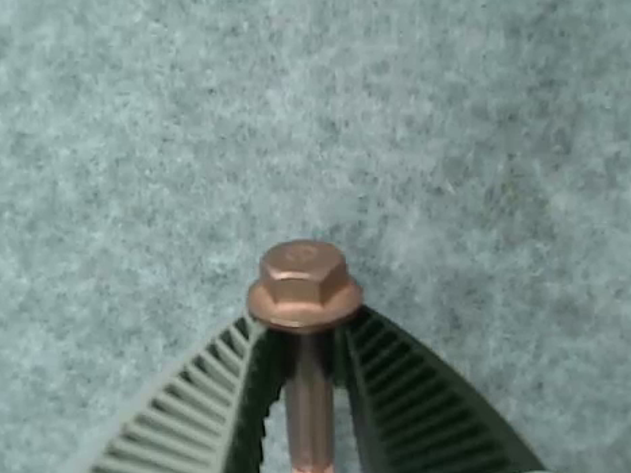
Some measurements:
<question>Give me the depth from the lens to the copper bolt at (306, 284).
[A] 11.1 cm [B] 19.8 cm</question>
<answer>A</answer>
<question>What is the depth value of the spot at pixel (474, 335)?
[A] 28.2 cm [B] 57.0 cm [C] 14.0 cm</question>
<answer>C</answer>
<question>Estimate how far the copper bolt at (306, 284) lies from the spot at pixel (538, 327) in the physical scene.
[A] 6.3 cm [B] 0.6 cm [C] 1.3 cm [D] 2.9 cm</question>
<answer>A</answer>
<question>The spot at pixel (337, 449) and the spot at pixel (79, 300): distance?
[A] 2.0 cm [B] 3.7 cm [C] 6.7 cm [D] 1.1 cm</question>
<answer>C</answer>
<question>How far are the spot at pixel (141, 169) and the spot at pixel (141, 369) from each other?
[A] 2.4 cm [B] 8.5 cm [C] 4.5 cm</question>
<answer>C</answer>
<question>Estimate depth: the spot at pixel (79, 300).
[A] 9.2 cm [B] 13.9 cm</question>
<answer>B</answer>
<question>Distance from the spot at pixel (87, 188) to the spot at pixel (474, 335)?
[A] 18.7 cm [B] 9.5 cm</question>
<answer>B</answer>
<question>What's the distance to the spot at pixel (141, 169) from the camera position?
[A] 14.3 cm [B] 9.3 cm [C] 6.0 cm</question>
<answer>A</answer>
